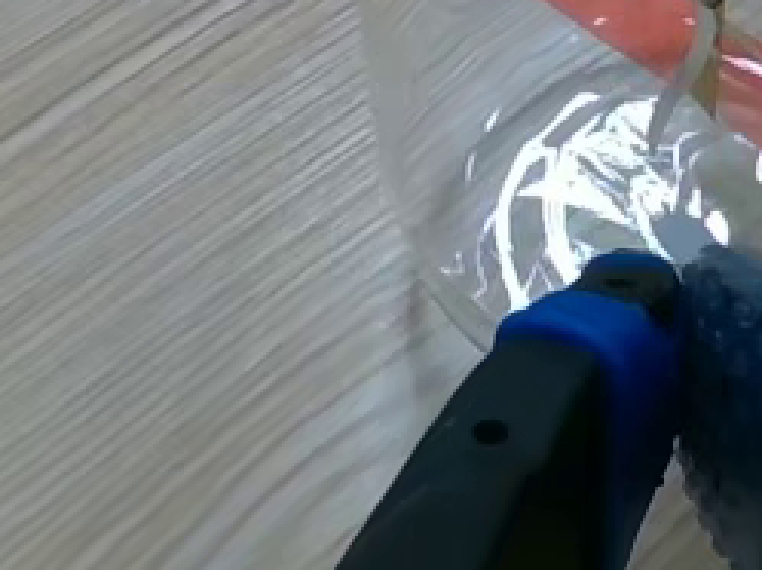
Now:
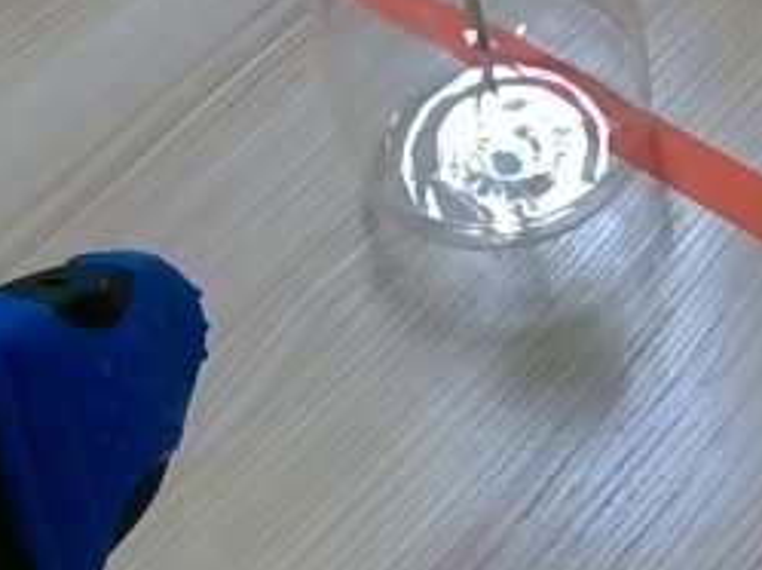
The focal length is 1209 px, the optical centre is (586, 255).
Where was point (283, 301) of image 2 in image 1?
[219, 474]
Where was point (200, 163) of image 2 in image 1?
[104, 171]
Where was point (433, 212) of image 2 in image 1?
hidden
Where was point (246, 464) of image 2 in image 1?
out of view
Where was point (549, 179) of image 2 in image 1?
out of view
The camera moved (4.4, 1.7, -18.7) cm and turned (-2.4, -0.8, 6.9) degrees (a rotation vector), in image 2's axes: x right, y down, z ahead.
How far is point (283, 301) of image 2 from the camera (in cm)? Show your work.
In image 1: (219, 474)
Lens distortion: small
Without the rotation = (219, 474) rotated by (2.4, 0.8, -6.9) degrees = (266, 462)
Shift in y = 462 - 301 = 161 px
Pixels from centre = 462 - 255 = 207 px
Depth = (focal length · move down - pixels from centre · move ahead) / shift = (1209 · 1.7 - 207 · (-18.7)) / 161 = (2055.3 - (-3870.9)) / 161 = 5926.2 / 161 = 36.8 cm
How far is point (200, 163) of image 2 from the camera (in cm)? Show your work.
In image 1: (104, 171)
Lens distortion: small
Without the rotation = (104, 171) rotated by (2.4, 0.8, -6.9) degrees = (113, 178)
Shift in x = 113 - 200 = -87 px
Pixels from centre = 113 - 586 = -473 px
Depth = (focal length · move right - pixels from centre · move ahead) / shift = (1209 · 4.4 - (-473) · (-18.7)) / (-87) = (5319.6 - 8845.1) / (-87) = -3525.5 / (-87) = 40.5 cm
